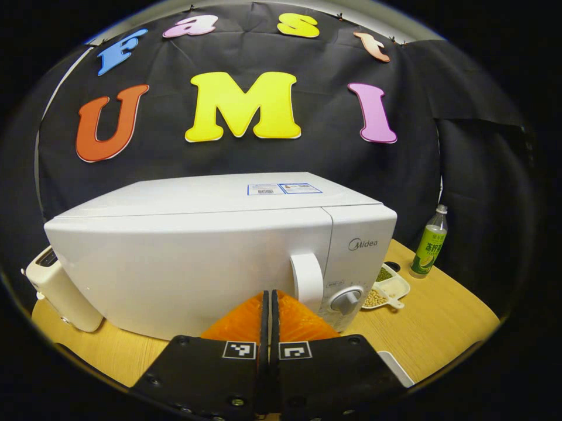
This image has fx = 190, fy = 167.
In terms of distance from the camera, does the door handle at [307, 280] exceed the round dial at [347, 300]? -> no
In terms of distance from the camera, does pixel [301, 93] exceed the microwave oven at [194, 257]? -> yes
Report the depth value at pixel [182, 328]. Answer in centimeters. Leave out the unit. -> 15.8
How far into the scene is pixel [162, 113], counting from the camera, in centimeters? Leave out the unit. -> 42.8
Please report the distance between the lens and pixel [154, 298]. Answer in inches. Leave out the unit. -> 5.2
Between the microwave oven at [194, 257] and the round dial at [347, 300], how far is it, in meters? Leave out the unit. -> 0.156
